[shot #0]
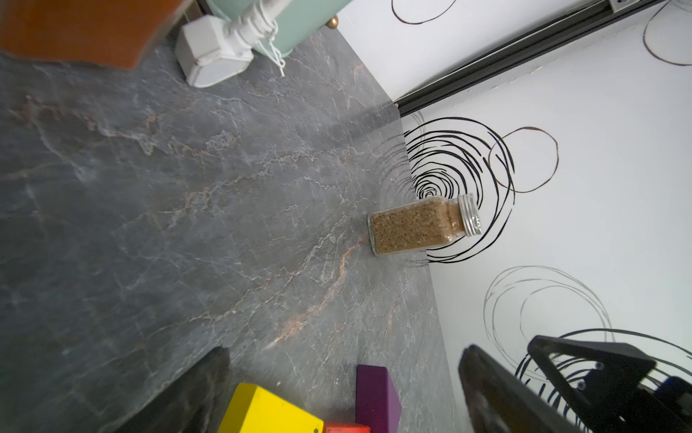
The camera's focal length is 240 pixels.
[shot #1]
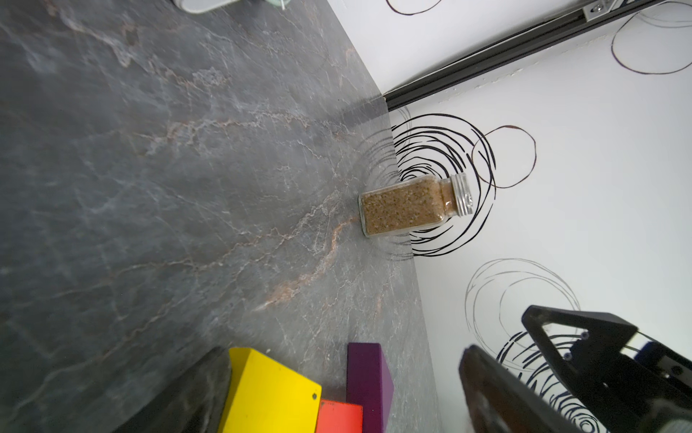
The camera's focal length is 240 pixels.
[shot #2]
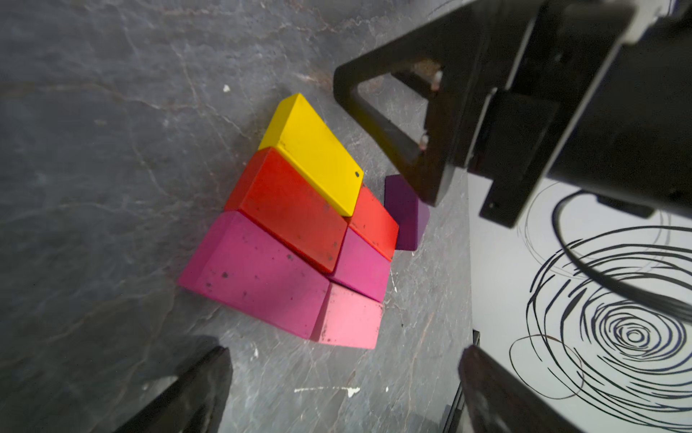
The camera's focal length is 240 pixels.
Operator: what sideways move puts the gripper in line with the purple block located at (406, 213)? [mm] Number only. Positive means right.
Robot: 50
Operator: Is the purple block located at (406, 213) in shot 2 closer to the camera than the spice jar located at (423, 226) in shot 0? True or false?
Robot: True
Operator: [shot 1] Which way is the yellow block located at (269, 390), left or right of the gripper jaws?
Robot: left
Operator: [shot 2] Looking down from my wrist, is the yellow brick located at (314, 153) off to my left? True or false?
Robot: True
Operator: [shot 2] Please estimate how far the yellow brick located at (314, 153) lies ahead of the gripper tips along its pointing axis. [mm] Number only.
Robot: 57
